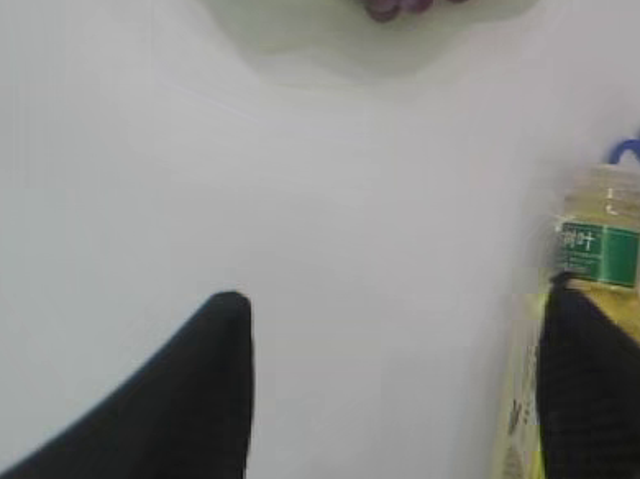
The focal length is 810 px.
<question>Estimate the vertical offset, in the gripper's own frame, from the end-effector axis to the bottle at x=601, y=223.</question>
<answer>down by 0.109 m</answer>
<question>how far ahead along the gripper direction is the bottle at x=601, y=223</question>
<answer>approximately 0.253 m</answer>
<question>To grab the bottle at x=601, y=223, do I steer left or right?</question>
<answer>right</answer>
